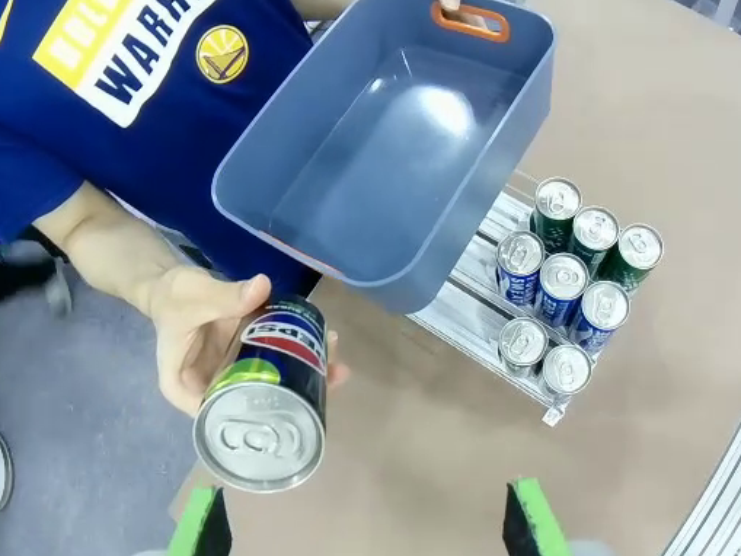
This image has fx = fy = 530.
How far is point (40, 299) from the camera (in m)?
2.063
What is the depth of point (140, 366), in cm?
184.5
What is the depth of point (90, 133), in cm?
44.6
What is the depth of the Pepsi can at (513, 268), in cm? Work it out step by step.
Actual span ≈ 4.5 cm
Opposite edges: (497, 268), (539, 268)
Span in pixels = 539 - 497 = 42 px
Depth = focal length * actual span / span in pixels = 530 * 4.5 / 42 = 56.8 cm
